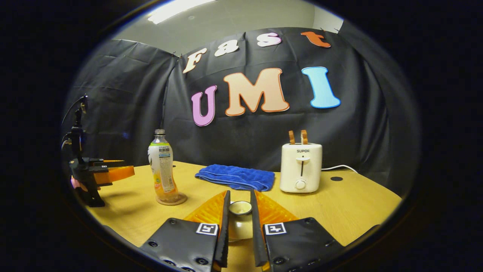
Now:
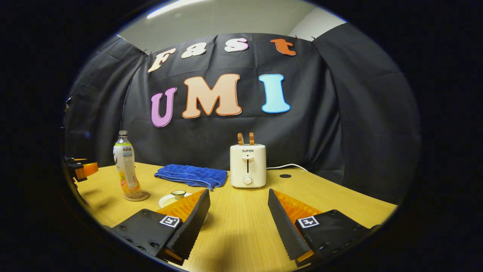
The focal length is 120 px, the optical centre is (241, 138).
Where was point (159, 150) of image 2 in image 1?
[203, 150]
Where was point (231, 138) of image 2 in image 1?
[279, 136]
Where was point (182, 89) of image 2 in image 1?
[223, 87]
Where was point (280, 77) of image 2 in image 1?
[324, 69]
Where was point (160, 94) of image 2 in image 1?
[200, 93]
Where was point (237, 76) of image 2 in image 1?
[278, 70]
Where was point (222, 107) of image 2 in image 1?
[267, 103]
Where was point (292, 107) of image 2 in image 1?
[342, 102]
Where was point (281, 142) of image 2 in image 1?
[333, 140]
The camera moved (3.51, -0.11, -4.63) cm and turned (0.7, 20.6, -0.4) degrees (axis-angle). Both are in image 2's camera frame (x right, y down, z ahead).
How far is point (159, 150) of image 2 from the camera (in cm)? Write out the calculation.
Same point in image 1: (203, 150)
Lens distortion: too large to triangulate
Depth ≈ 79.3 cm
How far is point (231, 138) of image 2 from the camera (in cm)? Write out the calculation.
Same point in image 1: (279, 136)
Lens distortion: small
Corrected for the turn = (279, 136) rotated by (-0.7, -20.6, 0.4) degrees = (235, 138)
Disparity in x = 235 − 231 = 4 px, too small to triangulate
Depth ≈ 74.3 cm
